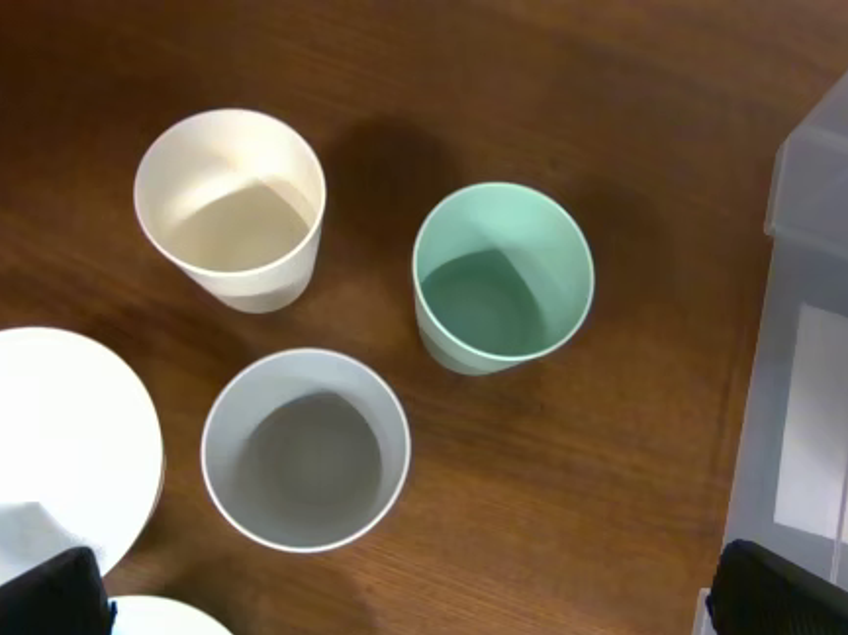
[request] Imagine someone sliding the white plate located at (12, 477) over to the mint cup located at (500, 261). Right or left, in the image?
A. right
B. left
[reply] A
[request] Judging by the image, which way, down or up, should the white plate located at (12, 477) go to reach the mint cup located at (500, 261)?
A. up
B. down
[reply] A
